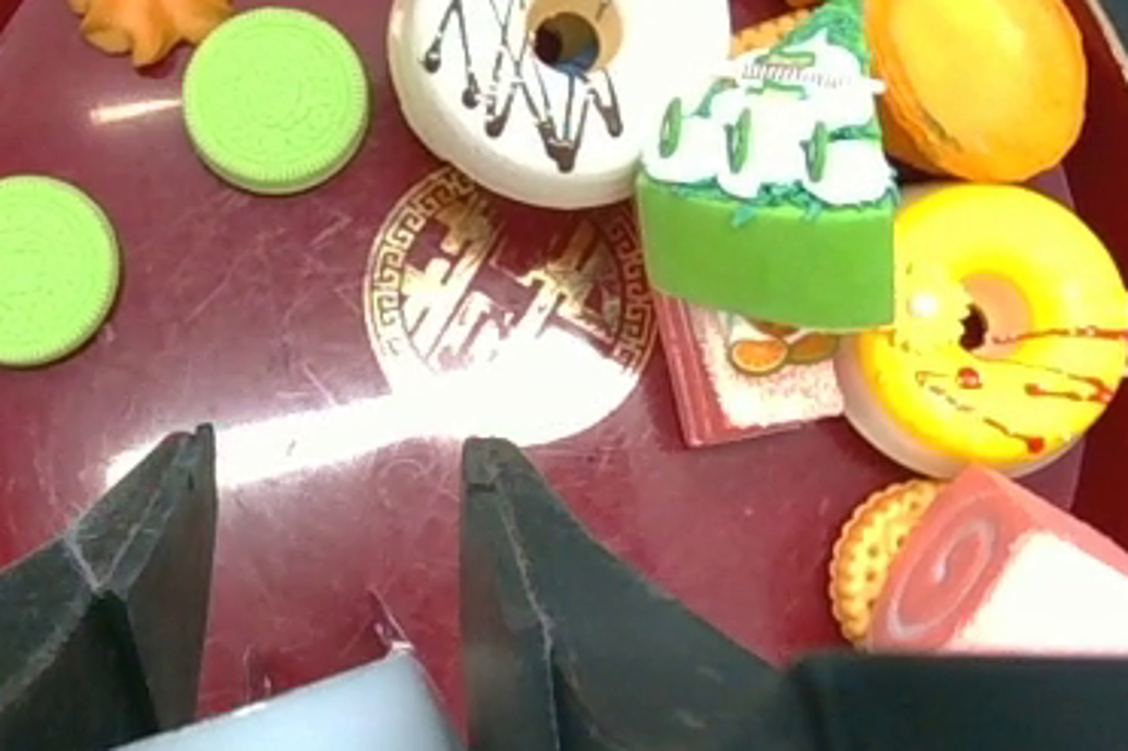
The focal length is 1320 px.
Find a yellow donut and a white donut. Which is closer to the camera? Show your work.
Yellow donut: at (977, 387), depth ≈ 28.2 cm
White donut: at (539, 129), depth ≈ 25.6 cm
Depths: 25.6 < 28.2
Closer: white donut
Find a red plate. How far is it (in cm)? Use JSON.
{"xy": [378, 314], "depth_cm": 31.3}
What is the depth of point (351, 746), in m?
0.098
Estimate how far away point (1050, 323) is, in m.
0.288
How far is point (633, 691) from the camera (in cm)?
7.6
